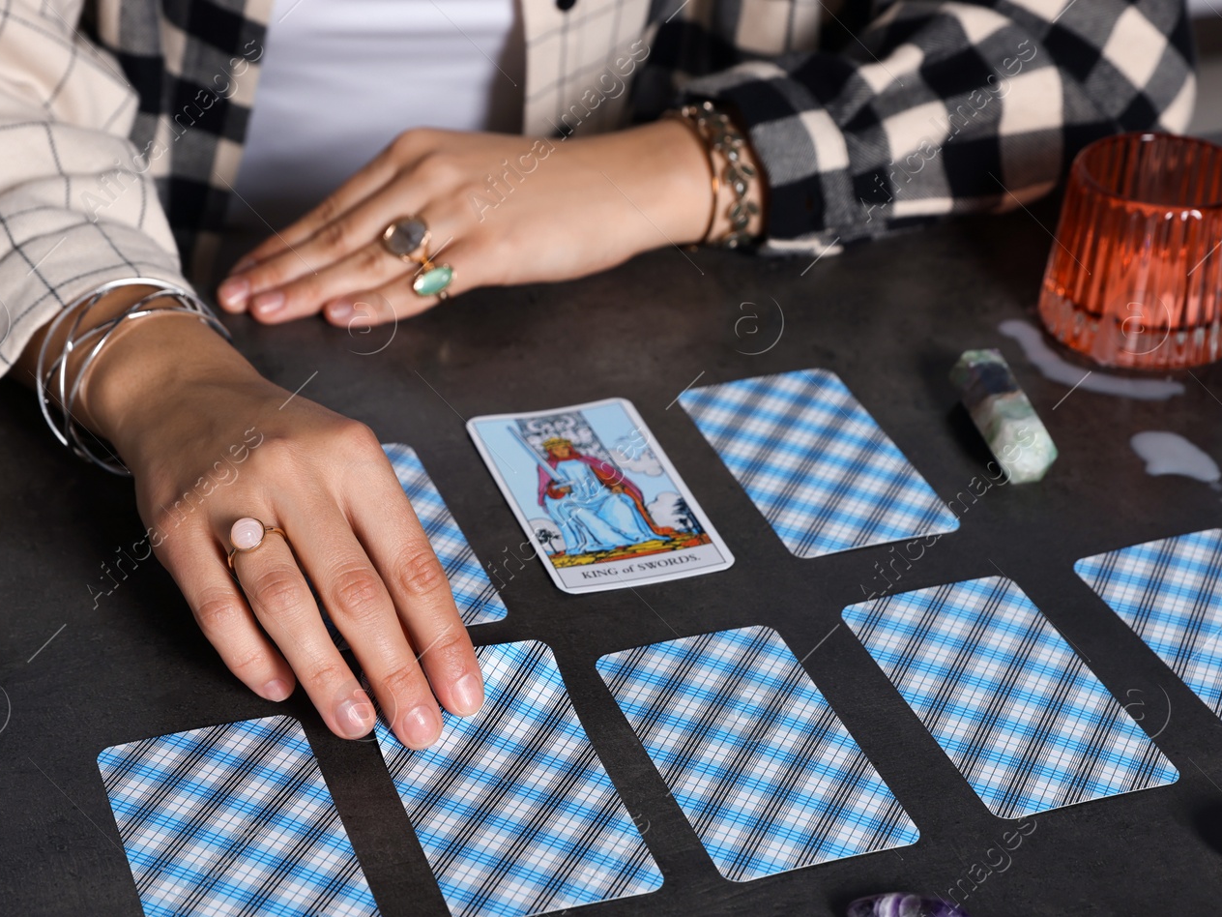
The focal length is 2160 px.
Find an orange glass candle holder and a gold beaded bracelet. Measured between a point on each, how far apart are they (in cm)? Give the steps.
Orange glass candle holder: at (1152, 254), depth ≈ 79.3 cm
Gold beaded bracelet: at (732, 172), depth ≈ 88.0 cm
Offset across the image ≈ 15.4 cm
Depth offset = 88.0 - 79.3 = 8.7 cm
Total distance = √(offset across the image² + depth offset²) = √(15.4² + 8.7²) = 17.7 cm
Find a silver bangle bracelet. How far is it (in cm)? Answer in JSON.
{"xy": [93, 351], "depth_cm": 76.9}
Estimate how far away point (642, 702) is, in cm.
68.4
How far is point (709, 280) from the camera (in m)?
0.87
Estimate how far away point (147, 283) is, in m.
0.79
